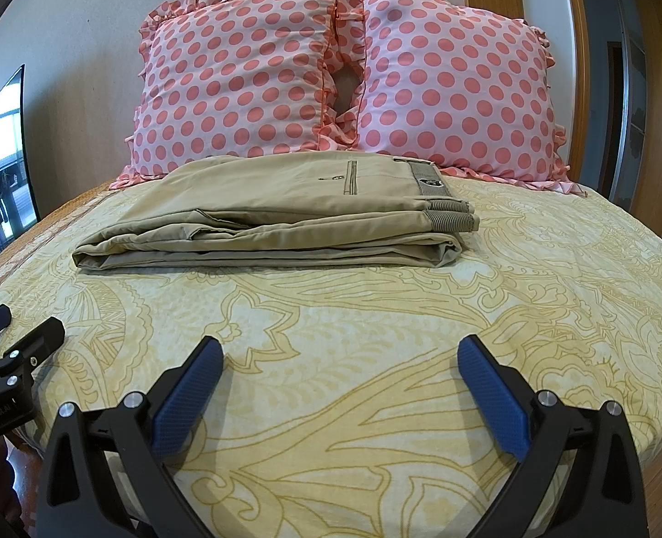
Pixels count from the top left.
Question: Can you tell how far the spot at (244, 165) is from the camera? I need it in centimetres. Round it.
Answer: Approximately 31 centimetres.

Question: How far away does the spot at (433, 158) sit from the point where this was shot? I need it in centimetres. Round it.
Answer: The camera is 40 centimetres from the spot at (433, 158).

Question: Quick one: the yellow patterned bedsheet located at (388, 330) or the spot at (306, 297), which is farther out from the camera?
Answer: The spot at (306, 297), by depth.

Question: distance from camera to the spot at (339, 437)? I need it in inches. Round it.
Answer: That's 3 inches.

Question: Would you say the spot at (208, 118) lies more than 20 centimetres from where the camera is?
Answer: yep

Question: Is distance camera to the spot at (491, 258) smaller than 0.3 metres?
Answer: yep

